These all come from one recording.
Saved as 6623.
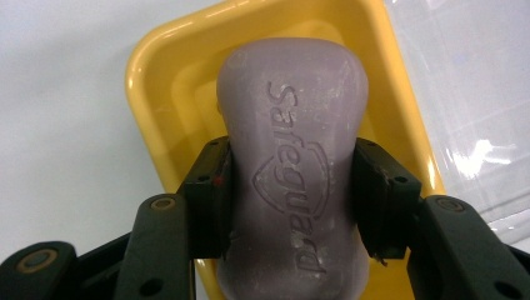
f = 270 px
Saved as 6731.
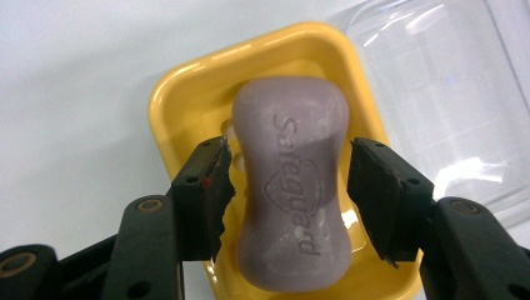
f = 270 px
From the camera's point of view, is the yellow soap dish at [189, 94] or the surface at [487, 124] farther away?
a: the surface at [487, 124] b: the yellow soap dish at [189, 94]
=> a: the surface at [487, 124]
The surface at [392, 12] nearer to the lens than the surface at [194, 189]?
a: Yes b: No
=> b: No
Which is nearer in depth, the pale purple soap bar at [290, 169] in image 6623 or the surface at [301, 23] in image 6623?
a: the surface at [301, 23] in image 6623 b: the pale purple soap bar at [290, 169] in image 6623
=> b: the pale purple soap bar at [290, 169] in image 6623
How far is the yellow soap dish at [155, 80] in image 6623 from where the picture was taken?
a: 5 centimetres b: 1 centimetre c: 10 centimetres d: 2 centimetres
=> c: 10 centimetres
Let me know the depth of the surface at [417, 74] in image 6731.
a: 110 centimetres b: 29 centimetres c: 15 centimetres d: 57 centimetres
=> c: 15 centimetres
